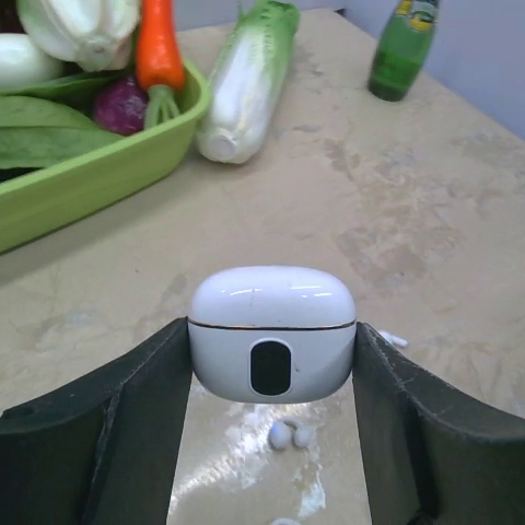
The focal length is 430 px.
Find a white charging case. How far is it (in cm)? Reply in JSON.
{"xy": [272, 328], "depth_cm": 12.6}
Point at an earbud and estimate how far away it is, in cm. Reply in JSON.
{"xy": [287, 429], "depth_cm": 28.8}
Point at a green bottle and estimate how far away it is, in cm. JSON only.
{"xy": [406, 37], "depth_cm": 52.8}
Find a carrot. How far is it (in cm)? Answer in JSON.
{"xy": [161, 76], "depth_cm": 38.2}
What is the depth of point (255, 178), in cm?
44.8
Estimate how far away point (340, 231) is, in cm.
42.7
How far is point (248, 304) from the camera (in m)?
0.125
